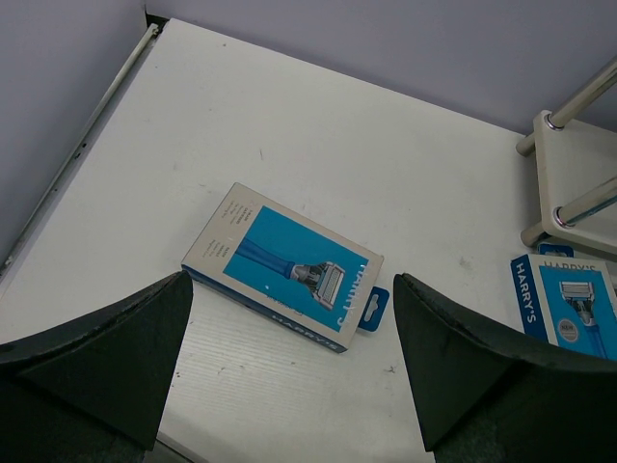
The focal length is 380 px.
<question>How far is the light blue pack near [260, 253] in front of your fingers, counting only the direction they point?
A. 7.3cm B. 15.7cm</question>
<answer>B</answer>
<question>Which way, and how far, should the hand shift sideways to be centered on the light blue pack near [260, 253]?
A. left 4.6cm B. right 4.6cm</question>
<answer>A</answer>
